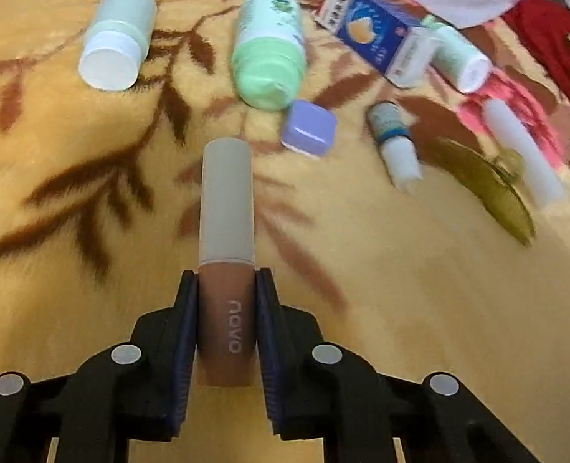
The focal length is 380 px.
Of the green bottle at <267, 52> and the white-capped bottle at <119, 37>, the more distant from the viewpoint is the green bottle.
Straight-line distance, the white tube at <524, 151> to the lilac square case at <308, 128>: 208mm.
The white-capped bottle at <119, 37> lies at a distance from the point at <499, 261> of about 268mm.
